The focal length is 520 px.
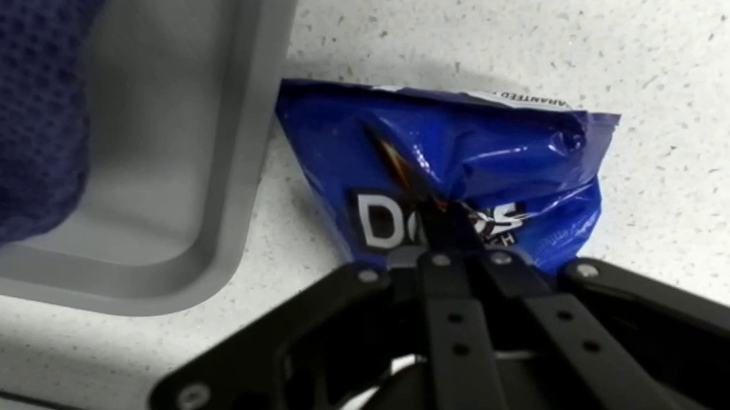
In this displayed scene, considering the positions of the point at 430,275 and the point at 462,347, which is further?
the point at 430,275

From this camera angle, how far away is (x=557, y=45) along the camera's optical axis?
0.611 ft

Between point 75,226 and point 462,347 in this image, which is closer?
point 462,347

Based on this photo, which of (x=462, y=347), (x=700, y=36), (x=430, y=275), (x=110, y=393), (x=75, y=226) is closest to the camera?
(x=462, y=347)

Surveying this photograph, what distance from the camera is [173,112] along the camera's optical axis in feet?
0.65

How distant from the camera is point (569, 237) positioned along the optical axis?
0.19 m

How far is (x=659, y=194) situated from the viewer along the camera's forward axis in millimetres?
229

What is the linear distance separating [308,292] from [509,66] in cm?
12.3

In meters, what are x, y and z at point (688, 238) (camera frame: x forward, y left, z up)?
(0.244, -0.147, -0.015)

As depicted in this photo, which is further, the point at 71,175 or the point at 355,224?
the point at 355,224

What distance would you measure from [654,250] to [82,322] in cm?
28.8

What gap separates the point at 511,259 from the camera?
127 mm

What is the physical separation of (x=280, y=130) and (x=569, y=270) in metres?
0.12

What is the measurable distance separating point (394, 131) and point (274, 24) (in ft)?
0.17

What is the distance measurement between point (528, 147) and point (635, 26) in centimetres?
6.7

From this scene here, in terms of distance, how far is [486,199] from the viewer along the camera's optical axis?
6.75 inches

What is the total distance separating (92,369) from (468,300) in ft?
0.91

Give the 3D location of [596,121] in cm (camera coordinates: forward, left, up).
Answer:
(16.2, -7.1, 2.6)

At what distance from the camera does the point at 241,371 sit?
0.296 ft

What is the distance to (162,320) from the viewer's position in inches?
10.85

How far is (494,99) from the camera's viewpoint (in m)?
0.17

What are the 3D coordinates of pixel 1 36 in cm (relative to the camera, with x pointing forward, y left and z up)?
(11.4, 8.2, 3.8)

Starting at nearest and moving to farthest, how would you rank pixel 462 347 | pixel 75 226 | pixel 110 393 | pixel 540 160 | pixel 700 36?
pixel 462 347, pixel 540 160, pixel 700 36, pixel 75 226, pixel 110 393
